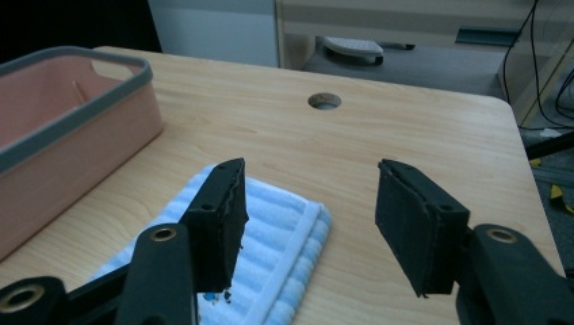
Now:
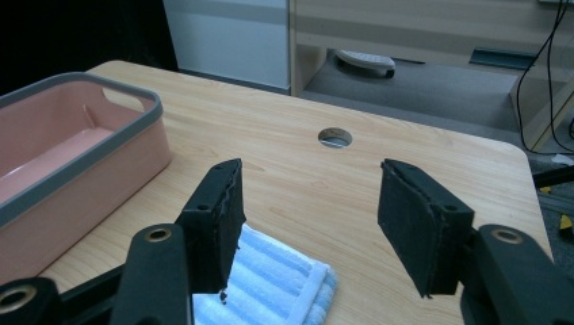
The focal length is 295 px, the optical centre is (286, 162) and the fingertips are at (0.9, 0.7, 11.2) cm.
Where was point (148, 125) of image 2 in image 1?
[138, 87]
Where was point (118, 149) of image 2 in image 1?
[108, 110]
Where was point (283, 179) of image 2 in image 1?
[275, 138]
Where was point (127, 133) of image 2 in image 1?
[116, 95]
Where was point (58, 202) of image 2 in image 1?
[54, 158]
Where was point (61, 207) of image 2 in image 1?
[57, 164]
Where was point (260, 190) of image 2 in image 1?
[253, 149]
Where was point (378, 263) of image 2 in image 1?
[370, 204]
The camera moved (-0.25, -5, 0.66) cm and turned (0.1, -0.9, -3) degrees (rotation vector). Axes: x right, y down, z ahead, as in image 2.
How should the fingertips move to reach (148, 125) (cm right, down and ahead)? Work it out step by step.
In image 1: (138, 87)
Lens distortion: small
Corrected for the turn = (138, 87) rotated by (-0.1, 0.9, 3) degrees = (148, 81)
Shift in y = 81 - 125 = -44 px
Pixels from centre = 81 - 162 = -81 px
Depth = (focal length · move down - pixels from centre · move ahead) / shift = (295 · (-5) - (-81) · 0.66) / (-44) = (-1475 - (-53.46)) / (-44) = -1421.54 / (-44) = 32.3 cm
Right of the camera = (x - centre x) · depth / focal length = (148 - 286) · 32.3 / 295 = -15.1 cm
Down from the camera = (y - centre y) · depth / focal length = (125 - 162) · 32.3 / 295 = -4.1 cm
Offset = (right, down, depth) - fingertips = (-15.1, -4.1, 32.3) - (0.9, 0.7, 11.2) = (-16.0, -4.8, 21.1) cm
Between the fingers? no
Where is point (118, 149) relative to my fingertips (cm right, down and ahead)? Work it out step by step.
In image 1: (108, 110)
Lens distortion: small
Corrected for the turn = (108, 110) rotated by (-0.1, 0.9, 3) degrees = (117, 102)
Shift in y = 102 - 149 = -47 px
Pixels from centre = 102 - 162 = -60 px
Depth = (focal length · move down - pixels from centre · move ahead) / shift = (295 · (-5) - (-60) · 0.66) / (-47) = (-1475 - (-39.6)) / (-47) = -1435.4 / (-47) = 30.5 cm
Right of the camera ≈ -17.5 cm
Down from the camera ≈ -1.3 cm
Offset = (right, down, depth) - fingertips = (-17.5, -1.3, 30.5) - (0.9, 0.7, 11.2) = (-18.4, -2.0, 19.3) cm
Between the fingers? no
